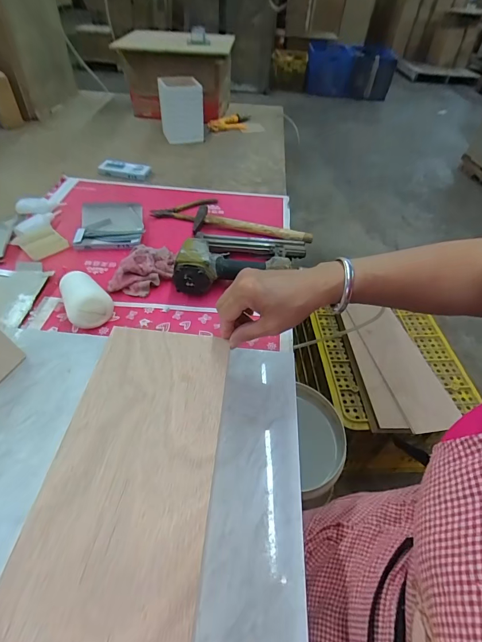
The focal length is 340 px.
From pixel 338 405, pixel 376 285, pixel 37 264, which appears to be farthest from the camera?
pixel 338 405

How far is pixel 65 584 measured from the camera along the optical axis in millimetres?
246

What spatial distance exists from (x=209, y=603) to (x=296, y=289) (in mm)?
301

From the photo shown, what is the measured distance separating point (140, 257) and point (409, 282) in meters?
0.439

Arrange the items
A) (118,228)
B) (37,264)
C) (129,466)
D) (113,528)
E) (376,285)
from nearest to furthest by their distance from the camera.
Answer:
1. (113,528)
2. (129,466)
3. (376,285)
4. (37,264)
5. (118,228)

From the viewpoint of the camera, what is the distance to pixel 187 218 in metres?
0.753

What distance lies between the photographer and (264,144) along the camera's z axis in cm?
110.7

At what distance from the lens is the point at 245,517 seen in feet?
1.151

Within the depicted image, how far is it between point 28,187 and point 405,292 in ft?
2.932

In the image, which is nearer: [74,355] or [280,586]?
[280,586]

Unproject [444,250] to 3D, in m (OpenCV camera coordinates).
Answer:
(0.220, -0.077, 0.372)

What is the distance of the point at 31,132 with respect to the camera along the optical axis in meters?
1.059

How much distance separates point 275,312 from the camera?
14.33 inches

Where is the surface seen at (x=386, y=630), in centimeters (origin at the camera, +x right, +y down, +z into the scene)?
(12.2, 26.0, 29.0)

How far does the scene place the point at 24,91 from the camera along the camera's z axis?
1.090 meters

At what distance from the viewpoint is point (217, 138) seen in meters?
1.117

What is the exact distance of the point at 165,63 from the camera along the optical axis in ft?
3.429

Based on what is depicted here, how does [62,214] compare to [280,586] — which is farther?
[62,214]

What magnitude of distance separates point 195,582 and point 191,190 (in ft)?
2.636

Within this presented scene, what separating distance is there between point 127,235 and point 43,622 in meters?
0.599

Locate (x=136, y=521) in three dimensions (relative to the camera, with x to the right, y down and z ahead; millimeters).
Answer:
(-83, 161, 276)

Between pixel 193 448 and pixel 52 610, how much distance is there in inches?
5.65

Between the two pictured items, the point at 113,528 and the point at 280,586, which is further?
the point at 280,586
